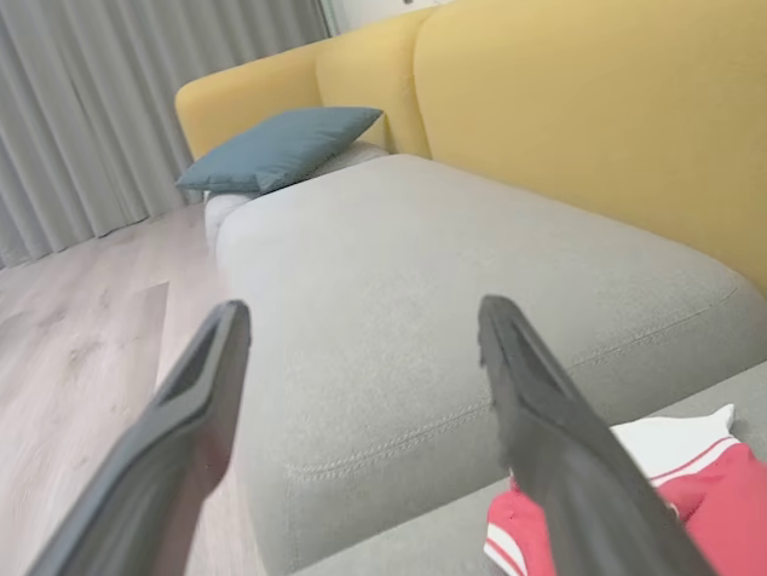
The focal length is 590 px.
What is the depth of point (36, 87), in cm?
316.2
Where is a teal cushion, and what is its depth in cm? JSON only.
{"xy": [282, 147], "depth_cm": 159.3}
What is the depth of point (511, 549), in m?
0.32
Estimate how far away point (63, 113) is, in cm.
323.0
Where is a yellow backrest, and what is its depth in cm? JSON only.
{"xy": [736, 82], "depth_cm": 59.3}
